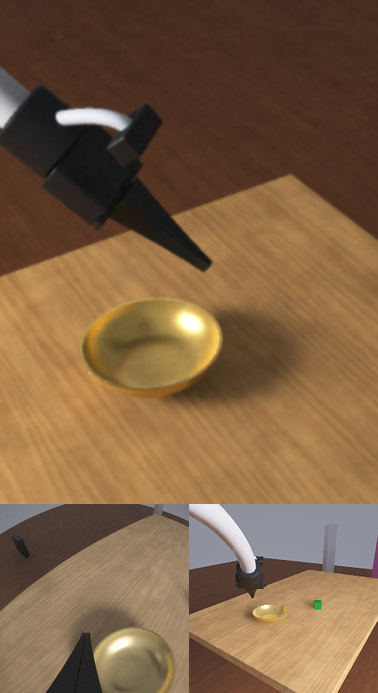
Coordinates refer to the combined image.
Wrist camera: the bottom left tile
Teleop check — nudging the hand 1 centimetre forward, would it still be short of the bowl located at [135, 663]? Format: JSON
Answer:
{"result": true}
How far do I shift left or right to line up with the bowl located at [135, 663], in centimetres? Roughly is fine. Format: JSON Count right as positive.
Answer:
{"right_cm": 8}
